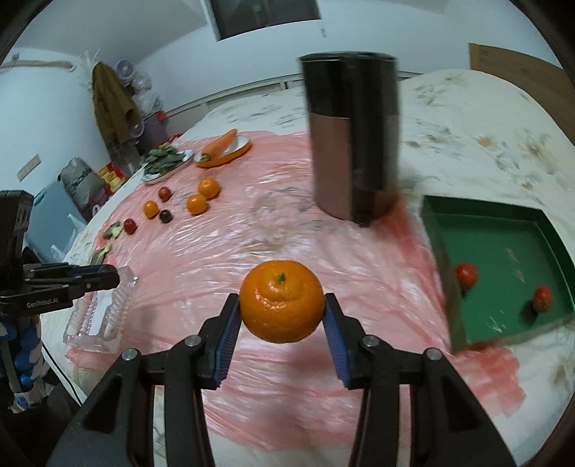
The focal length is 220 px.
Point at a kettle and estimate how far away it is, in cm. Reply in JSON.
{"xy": [368, 99], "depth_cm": 15.1}
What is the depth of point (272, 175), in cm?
42.8
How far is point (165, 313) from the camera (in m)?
0.23
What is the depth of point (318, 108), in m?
0.23
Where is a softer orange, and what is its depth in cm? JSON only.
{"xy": [282, 302], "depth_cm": 9.5}
